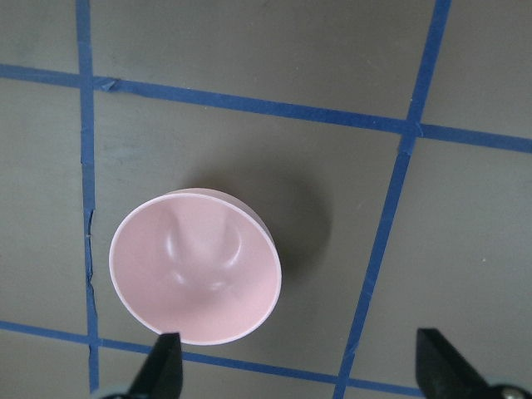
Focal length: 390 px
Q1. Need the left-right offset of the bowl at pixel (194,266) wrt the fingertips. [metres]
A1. left: 0.074 metres

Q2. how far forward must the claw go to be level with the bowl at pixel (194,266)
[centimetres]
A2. 15.9 centimetres

